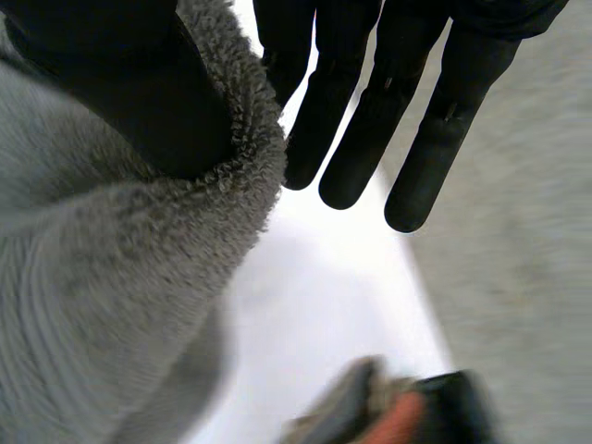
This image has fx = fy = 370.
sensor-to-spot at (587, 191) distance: 45.9 centimetres.
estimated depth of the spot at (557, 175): 47.7 centimetres.
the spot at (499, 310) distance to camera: 53.1 centimetres.
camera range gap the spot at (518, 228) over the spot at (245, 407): 22.8 centimetres.
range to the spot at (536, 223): 49.6 centimetres.
